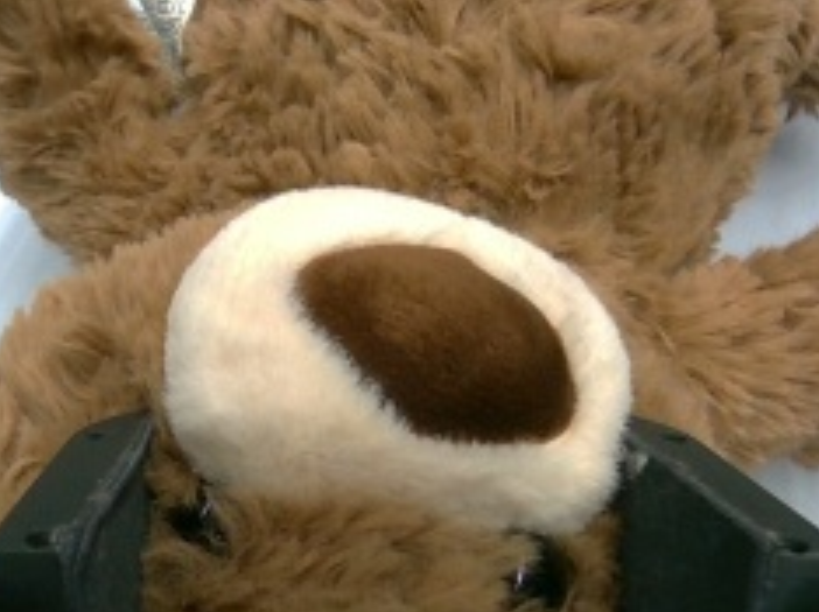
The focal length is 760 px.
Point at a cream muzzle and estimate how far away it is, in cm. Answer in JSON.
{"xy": [390, 347], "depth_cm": 8.3}
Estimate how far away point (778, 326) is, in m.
0.14
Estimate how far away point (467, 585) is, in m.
0.08
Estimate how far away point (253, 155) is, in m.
0.15
